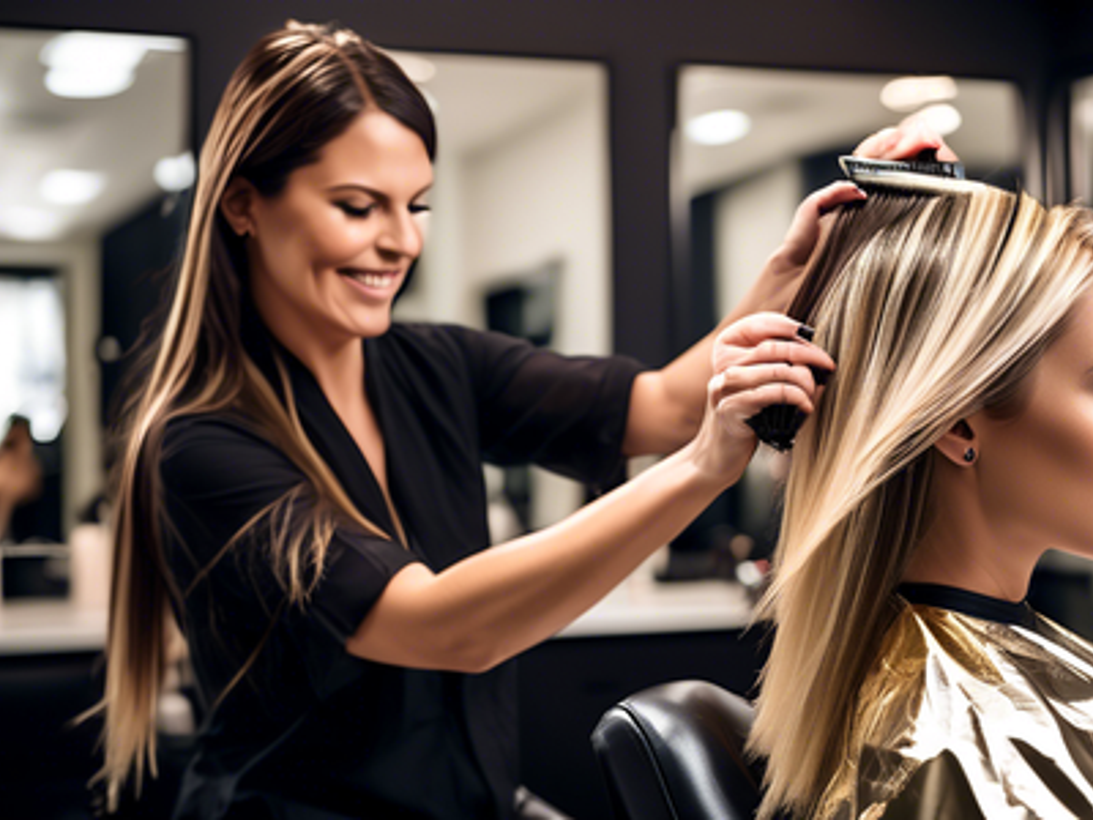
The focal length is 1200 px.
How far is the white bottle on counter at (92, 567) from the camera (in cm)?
331.6
